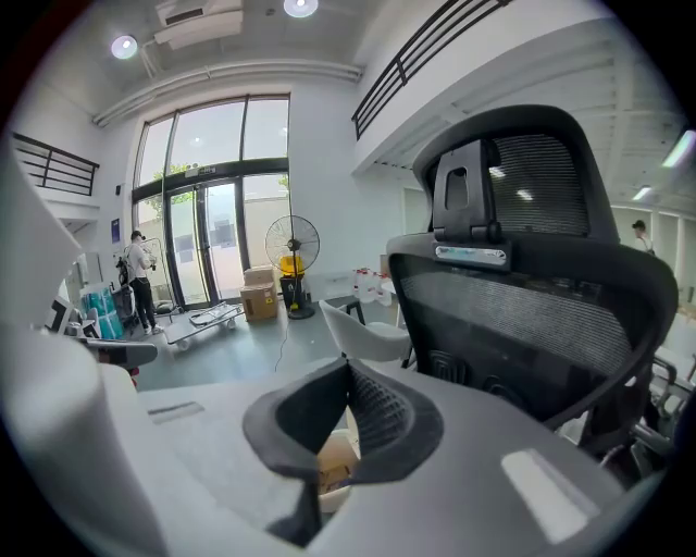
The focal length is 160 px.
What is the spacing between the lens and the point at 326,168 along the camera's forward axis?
2.796m

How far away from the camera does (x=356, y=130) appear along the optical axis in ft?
9.179

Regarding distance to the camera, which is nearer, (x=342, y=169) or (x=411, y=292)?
(x=411, y=292)

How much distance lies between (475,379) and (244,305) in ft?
8.710

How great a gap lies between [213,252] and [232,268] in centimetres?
47.0

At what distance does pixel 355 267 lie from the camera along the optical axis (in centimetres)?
328.8

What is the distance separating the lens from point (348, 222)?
3.100 meters

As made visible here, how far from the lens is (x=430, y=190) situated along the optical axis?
0.274 meters

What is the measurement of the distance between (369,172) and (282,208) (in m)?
1.936

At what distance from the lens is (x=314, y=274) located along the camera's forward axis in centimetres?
294.5

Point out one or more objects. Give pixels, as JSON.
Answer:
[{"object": "bin", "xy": [328, 471]}]

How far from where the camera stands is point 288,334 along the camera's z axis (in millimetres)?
1890

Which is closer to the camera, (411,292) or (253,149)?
(411,292)

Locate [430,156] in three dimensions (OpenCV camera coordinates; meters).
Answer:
(0.127, -0.189, 0.204)

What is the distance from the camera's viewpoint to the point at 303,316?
2.346 m

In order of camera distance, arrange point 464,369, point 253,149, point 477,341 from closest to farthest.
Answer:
1. point 477,341
2. point 464,369
3. point 253,149

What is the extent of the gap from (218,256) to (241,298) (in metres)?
1.264

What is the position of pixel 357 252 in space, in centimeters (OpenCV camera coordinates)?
(18.7, -50.3, 326.0)
